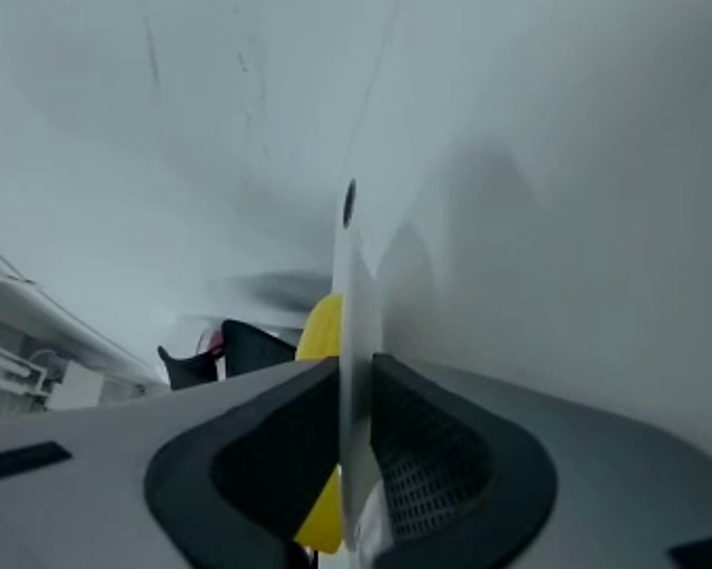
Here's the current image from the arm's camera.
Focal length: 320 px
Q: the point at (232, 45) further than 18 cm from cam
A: Yes.
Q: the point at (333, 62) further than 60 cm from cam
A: No.
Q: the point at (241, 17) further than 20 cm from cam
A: Yes.
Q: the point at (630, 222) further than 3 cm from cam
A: Yes.
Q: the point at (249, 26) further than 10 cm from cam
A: Yes.
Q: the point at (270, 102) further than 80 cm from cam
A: No.
